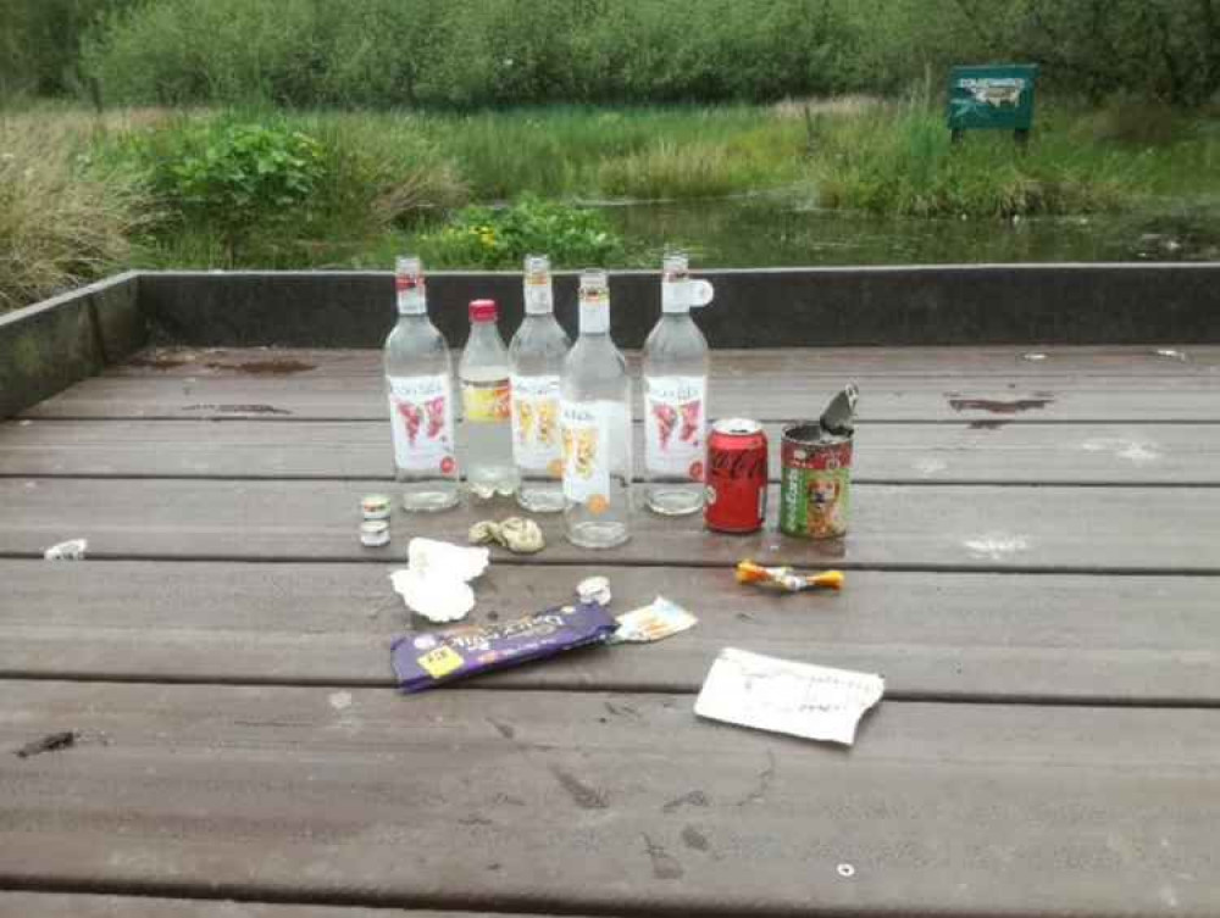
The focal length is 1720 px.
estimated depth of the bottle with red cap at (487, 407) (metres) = 2.00
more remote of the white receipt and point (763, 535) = point (763, 535)
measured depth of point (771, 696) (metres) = 1.56
